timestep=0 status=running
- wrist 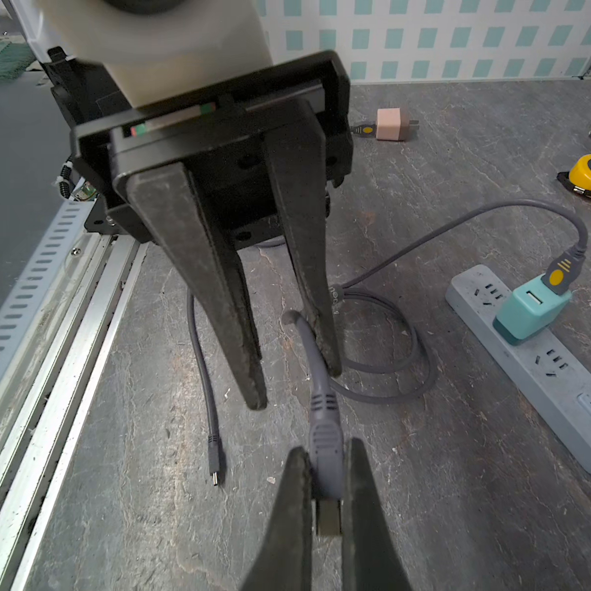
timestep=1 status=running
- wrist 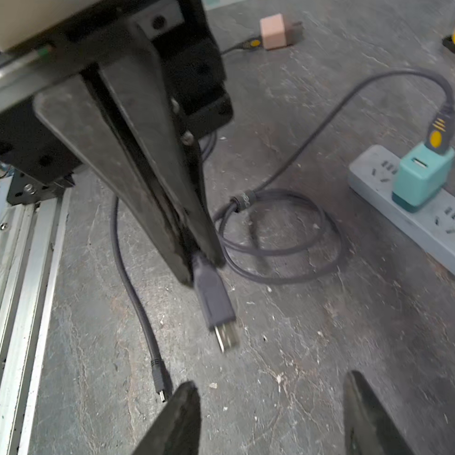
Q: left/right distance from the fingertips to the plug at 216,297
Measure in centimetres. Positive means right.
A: -1.7
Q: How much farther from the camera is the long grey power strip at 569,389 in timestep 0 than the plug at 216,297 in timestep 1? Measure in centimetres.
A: 15.3
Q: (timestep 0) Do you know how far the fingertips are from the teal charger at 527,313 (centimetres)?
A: 21.9
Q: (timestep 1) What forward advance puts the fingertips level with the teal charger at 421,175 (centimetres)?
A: 17.0
